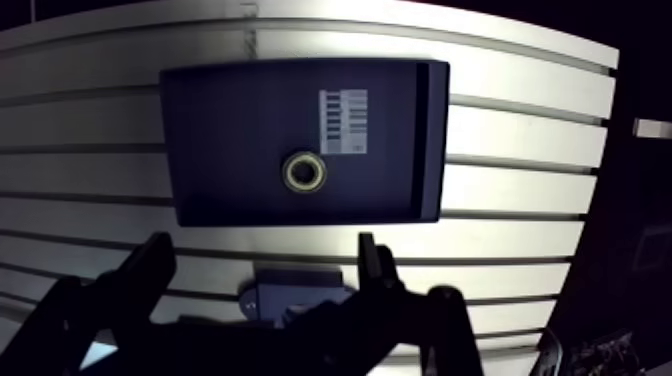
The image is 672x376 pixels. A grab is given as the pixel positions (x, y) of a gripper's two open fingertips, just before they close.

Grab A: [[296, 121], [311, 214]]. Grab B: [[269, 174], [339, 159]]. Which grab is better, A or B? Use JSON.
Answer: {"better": "B", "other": "blocked"}

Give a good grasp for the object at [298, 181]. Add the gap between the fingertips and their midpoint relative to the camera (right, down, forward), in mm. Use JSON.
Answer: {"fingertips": [[270, 164], [338, 175]], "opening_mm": 54, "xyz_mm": [-21, -22, 299]}

